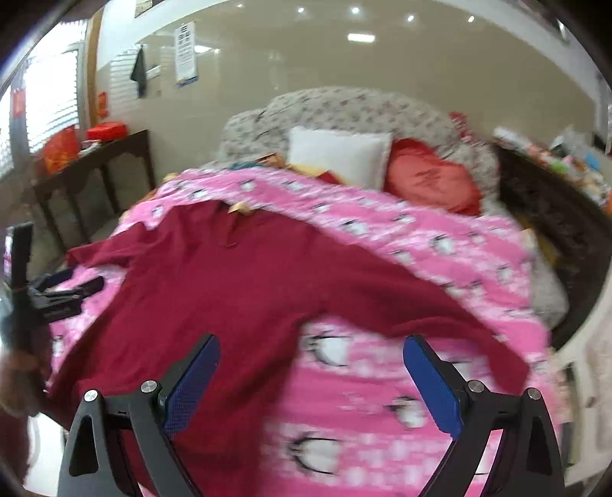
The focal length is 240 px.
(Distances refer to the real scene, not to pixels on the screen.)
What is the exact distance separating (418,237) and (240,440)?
45.4 cm

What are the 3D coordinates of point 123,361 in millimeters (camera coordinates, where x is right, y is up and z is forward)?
(-264, -128, 243)

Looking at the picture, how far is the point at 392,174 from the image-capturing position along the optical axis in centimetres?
83.6

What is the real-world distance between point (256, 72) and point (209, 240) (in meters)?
1.235

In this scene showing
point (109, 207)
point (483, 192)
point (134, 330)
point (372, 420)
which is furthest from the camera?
point (109, 207)

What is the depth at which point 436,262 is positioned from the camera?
1.308ft

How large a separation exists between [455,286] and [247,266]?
1.172 ft

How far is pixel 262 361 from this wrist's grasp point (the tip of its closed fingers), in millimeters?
149

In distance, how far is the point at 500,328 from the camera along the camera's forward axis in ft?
0.998

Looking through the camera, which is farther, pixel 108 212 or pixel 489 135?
pixel 108 212

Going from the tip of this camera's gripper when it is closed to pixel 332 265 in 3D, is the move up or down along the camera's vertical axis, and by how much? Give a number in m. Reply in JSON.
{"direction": "up", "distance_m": 0.045}

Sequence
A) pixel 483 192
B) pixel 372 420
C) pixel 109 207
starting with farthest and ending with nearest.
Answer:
pixel 109 207 → pixel 483 192 → pixel 372 420

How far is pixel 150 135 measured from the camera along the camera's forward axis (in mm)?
1361

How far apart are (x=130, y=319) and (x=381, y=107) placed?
110.4 cm

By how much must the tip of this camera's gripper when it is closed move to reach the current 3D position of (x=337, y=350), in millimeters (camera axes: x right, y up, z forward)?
(35, -60, 146)

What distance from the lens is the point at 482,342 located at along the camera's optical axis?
10.31 inches

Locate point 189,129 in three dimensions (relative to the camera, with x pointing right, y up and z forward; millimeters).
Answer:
(-838, 1005, 1294)

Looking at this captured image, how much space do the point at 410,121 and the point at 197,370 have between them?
109.3cm

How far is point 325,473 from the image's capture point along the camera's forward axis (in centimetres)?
16.9

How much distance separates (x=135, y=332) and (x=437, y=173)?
101.9cm

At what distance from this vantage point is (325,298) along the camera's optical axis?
0.308 meters

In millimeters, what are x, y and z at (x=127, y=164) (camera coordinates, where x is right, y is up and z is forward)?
(-1668, 989, 1539)

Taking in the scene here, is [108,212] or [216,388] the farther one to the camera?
[108,212]

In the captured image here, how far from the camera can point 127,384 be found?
21.8cm

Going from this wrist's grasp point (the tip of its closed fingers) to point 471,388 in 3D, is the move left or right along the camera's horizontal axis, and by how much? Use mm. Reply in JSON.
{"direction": "right", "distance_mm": 58}

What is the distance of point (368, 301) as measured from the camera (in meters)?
0.303
